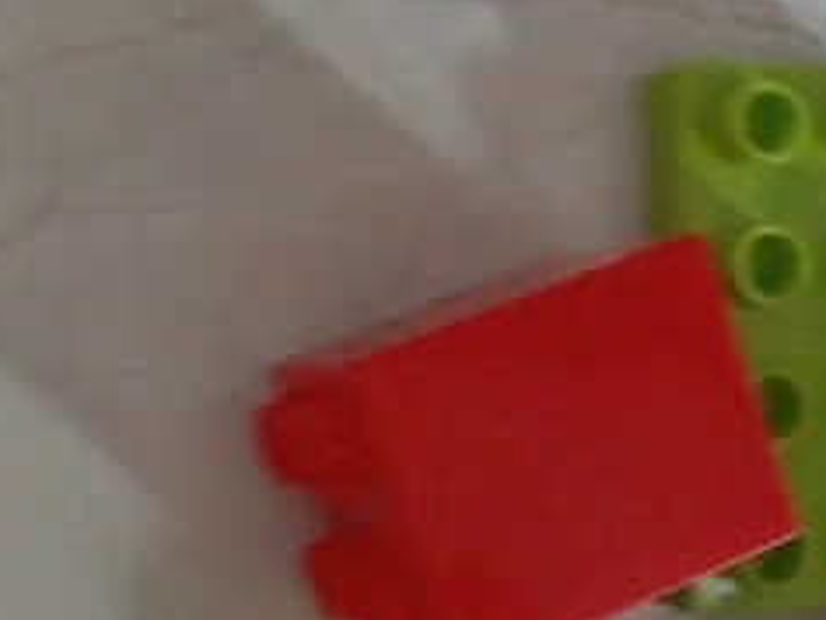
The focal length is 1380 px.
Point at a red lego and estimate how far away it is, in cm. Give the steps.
Pixel: (533, 457)
Opposite edges: (316, 540), (751, 383)
Apparent span = √((751 - 316)² + (540 - 383)²) = 462 px
Actual span ≈ 4.6 cm
Distance = focal length × actual span / apparent span = 1380 × 4.6 / 462 = 13.7 cm
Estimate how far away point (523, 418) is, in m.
0.127
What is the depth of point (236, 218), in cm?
15.4
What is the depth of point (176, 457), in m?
0.152
